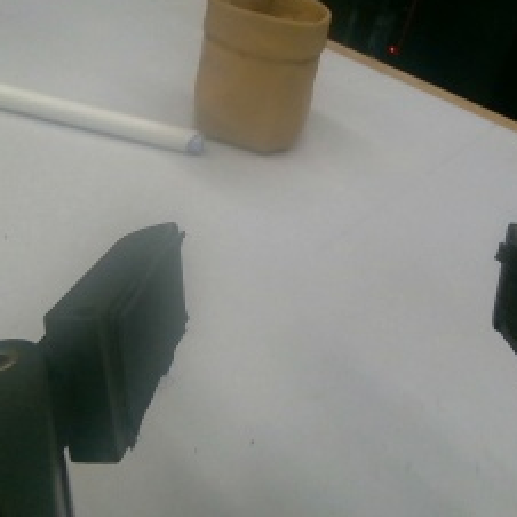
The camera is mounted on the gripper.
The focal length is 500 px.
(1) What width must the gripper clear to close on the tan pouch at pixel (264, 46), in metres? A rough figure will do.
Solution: Edge to edge, the tan pouch at pixel (264, 46) spans 0.06m.
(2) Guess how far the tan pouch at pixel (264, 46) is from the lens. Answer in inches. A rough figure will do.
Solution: In camera coordinates, the tan pouch at pixel (264, 46) has a depth of 10in.
